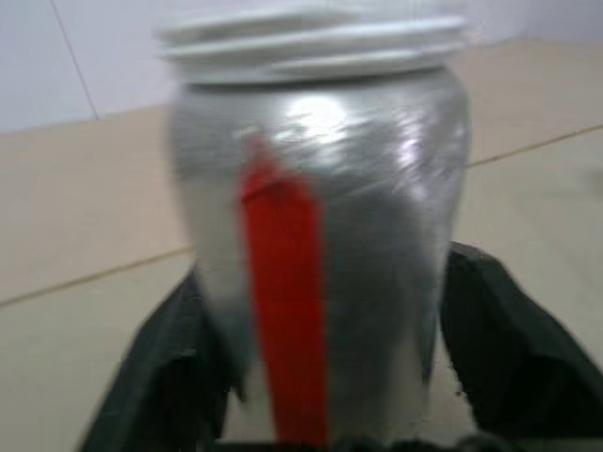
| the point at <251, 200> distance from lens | 61mm |
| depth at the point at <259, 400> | 68mm |
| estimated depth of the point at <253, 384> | 67mm |
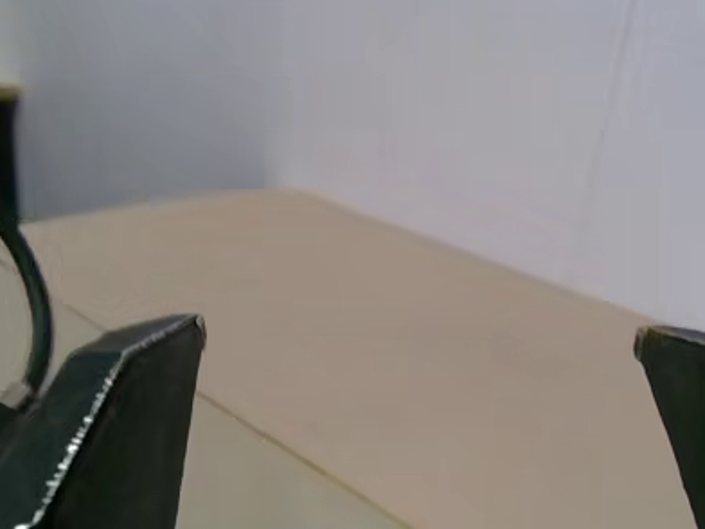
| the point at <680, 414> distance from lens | 89mm |
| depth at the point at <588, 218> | 673mm |
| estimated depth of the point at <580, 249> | 683mm |
